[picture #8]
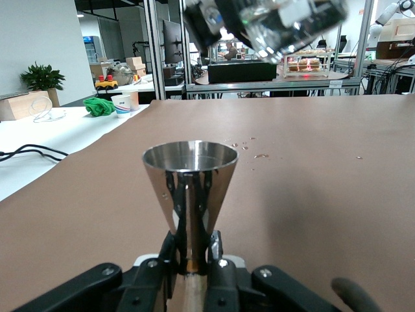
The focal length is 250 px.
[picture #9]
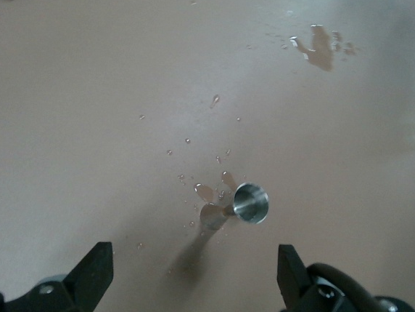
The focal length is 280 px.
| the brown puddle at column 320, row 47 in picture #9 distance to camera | 0.677 meters. |
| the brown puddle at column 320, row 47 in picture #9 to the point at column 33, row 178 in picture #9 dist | 0.660 meters. |
